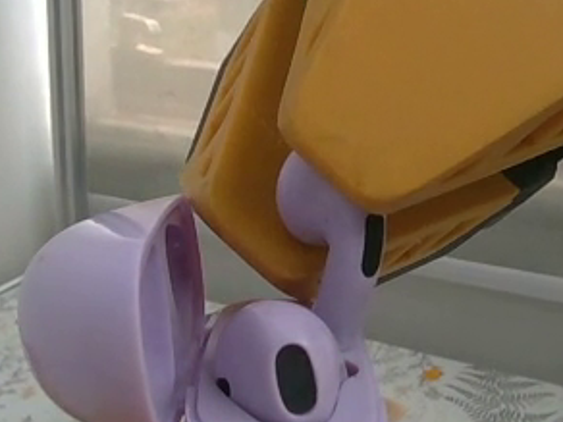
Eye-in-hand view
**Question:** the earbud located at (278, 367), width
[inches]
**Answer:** The earbud located at (278, 367): about 0.6 in.

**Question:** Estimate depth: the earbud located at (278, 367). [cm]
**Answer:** Approximately 7.1 cm.

